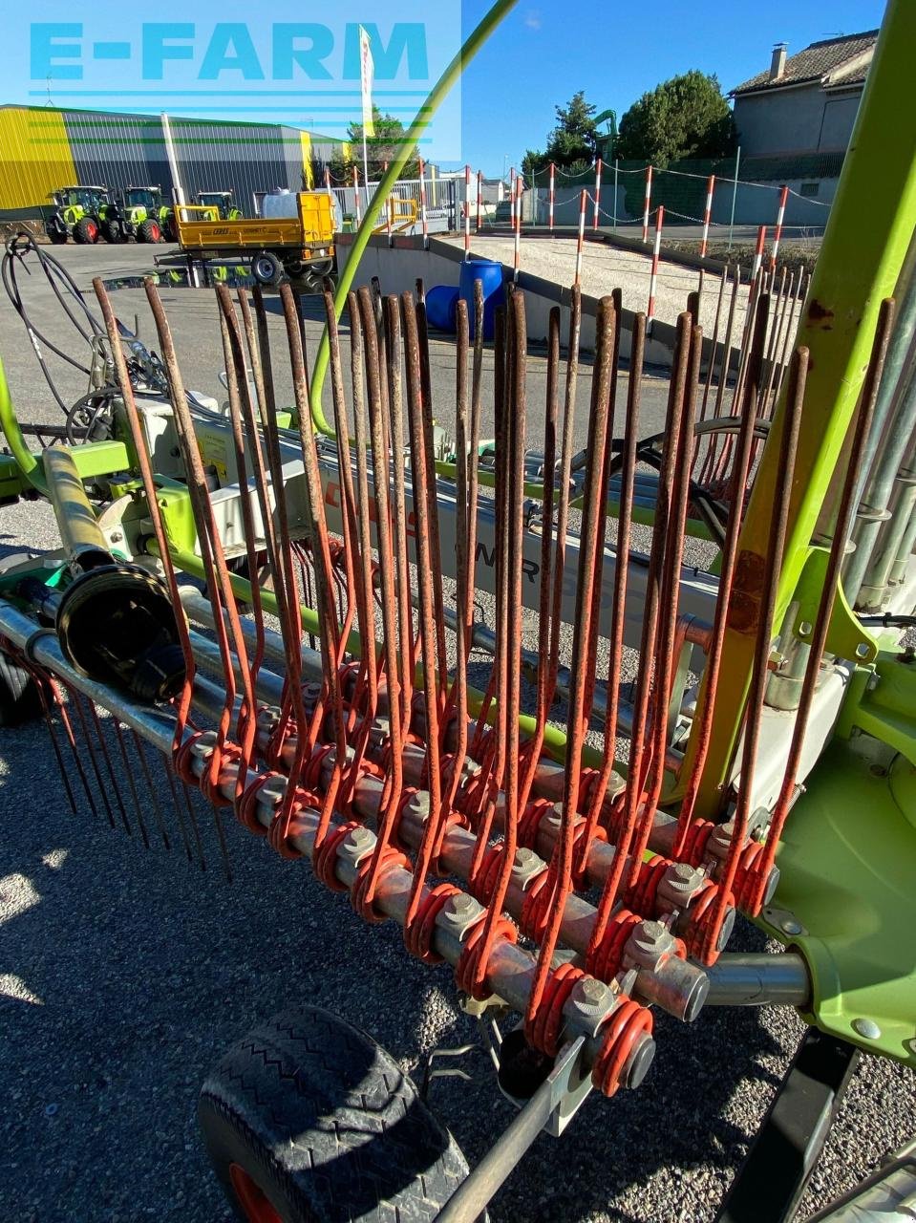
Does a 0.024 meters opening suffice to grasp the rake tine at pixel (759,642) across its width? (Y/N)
Y
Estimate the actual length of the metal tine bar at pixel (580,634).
Around 0.56 meters
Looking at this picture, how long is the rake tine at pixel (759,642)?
Around 0.48 meters
